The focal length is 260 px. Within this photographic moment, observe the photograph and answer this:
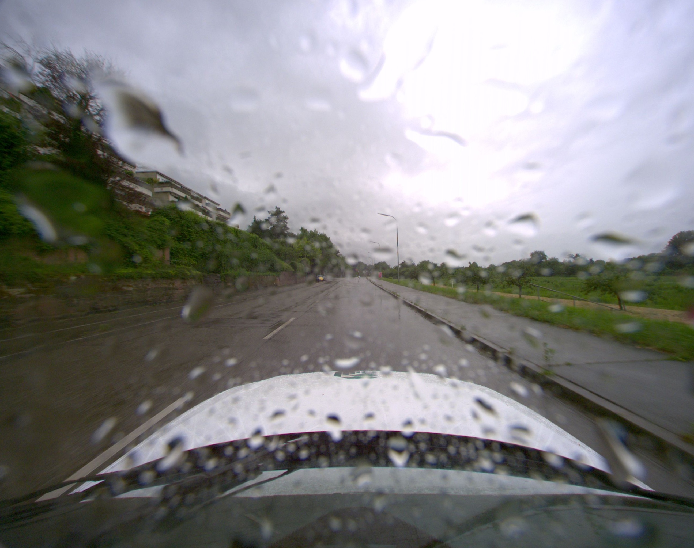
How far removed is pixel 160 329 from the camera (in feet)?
24.4

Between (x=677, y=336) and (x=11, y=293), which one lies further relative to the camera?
(x=11, y=293)

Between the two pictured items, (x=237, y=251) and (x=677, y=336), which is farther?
(x=237, y=251)

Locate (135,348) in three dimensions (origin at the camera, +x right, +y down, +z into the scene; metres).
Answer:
(-4.54, 1.58, 5.45)

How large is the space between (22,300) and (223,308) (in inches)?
227

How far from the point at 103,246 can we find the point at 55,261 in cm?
190

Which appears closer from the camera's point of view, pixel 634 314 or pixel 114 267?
pixel 634 314

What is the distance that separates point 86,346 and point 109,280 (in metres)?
5.92

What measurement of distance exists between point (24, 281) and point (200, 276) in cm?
855

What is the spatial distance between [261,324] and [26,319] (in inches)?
261

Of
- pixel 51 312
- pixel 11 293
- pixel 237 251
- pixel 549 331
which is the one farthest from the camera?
pixel 237 251

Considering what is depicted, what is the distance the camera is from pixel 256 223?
222 feet

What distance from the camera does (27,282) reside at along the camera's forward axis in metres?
7.63

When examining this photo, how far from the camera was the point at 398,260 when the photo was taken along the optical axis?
32761mm

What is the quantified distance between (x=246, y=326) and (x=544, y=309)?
848 cm

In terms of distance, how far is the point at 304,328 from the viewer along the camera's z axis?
7.21 m

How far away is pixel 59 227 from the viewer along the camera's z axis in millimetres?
9232

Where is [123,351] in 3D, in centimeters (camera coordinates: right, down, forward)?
(-474, 161, 537)

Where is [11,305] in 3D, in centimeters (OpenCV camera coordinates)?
(-940, 89, 716)

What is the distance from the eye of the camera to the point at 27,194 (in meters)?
8.89

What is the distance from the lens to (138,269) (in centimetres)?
1193

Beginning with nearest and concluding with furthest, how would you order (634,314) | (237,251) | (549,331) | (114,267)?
(549,331)
(634,314)
(114,267)
(237,251)

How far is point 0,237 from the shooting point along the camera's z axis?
7.62 meters
